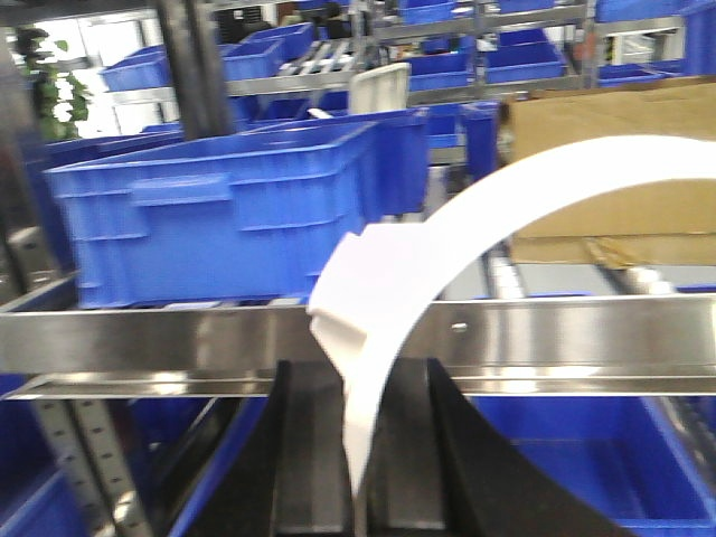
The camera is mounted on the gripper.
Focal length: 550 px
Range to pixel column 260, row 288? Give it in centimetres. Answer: Roughly 60.7 cm.
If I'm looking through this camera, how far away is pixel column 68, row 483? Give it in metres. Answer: It's roughly 0.826 m from the lens.
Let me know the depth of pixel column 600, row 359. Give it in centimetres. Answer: I'd say 50.3 cm.
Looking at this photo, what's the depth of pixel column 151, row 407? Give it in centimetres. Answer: Roughly 107.2 cm.
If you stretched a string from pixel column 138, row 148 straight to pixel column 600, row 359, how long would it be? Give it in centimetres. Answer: They're about 92.0 cm apart.
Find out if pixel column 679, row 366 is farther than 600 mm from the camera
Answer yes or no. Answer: No.
